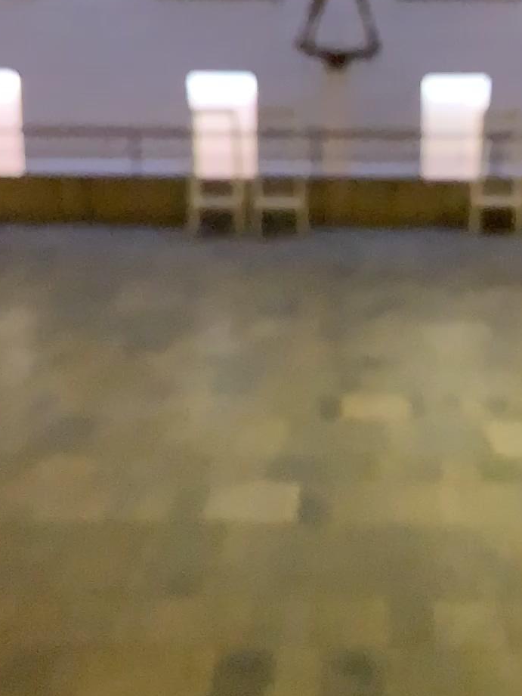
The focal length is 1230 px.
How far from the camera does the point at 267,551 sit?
3719mm

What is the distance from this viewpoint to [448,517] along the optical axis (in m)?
3.97

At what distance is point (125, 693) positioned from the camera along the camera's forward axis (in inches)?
112

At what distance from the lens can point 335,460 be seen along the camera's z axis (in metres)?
4.58

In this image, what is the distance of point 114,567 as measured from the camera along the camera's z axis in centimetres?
359

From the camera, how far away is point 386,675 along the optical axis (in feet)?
9.49
